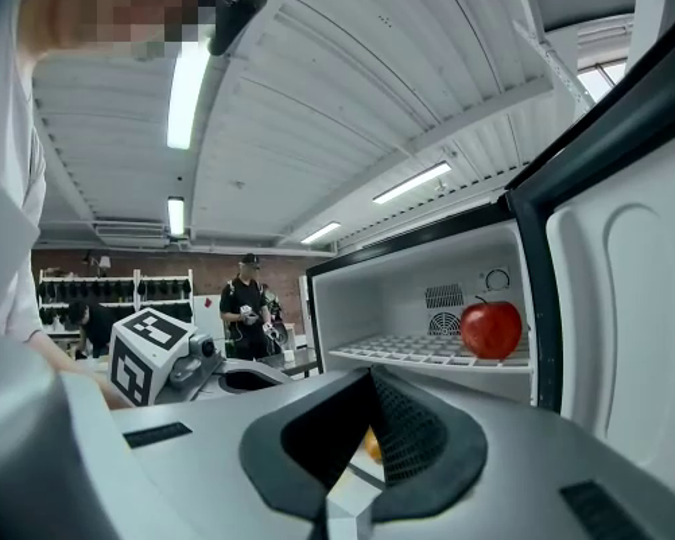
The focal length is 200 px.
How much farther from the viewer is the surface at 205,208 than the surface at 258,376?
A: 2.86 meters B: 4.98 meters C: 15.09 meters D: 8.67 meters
A
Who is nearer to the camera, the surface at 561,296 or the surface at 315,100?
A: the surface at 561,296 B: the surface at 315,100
A
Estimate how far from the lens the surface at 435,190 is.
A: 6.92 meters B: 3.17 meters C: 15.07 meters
B
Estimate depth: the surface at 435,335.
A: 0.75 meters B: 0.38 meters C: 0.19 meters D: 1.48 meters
B
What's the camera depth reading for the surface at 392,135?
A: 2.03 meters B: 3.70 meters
A
